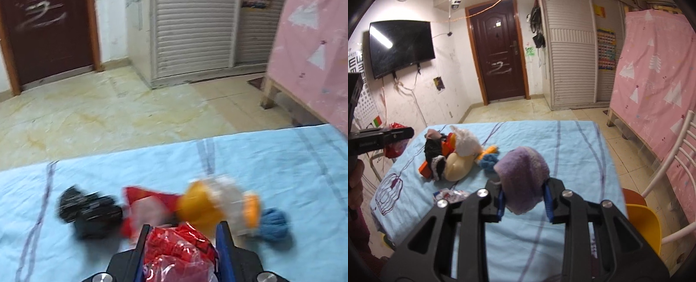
**Question:** I want to know how far the blue-covered table near (7, 218) is from pixel (182, 127). (Unit: cm) Use a full sentence.
**Answer:** Measured point to point, the blue-covered table near (7, 218) and pixel (182, 127) are 143.9 cm apart.

**Question:** The black plastic bag near (89, 216) is how far from pixel (237, 112)? (Unit: cm) Use a full sentence.
**Answer:** The real-world distance between pixel (237, 112) and the black plastic bag near (89, 216) is approximately 169.9 cm.

**Question:** What's the distance from my viewpoint to the blue-covered table near (7, 218)? (Unit: cm) Use a full sentence.
**Answer:** From the viewpoint of this photo, the blue-covered table near (7, 218) is 24.8 cm away.

**Question:** Estimate how far from the lens the black plastic bag near (89, 216) is. (Unit: cm) Use a full sentence.
**Answer:** The camera sees the black plastic bag near (89, 216) at a depth of 21.5 cm.

**Question:** Distance of the red cloth near (141, 201) from the lens? (Unit: cm) Use a full sentence.
**Answer:** The red cloth near (141, 201) lies at roughly 17.7 cm from the camera.

**Question:** how far away is pixel (109, 200) from the camera in this shot
(Unit: cm) Use a full sentence.
**Answer:** Relative to the camera, pixel (109, 200) sits at a depth of 24.4 cm.

**Question:** Looking at this photo, what's the depth of pixel (237, 112)? (Unit: cm) Use a full sentence.
**Answer:** The range from the camera to pixel (237, 112) is 180.5 cm.

**Question:** distance from pixel (130, 107) to pixel (109, 200)? (Unit: cm) Use a full sentence.
**Answer:** The real-world distance between pixel (130, 107) and pixel (109, 200) is approximately 164.4 cm.

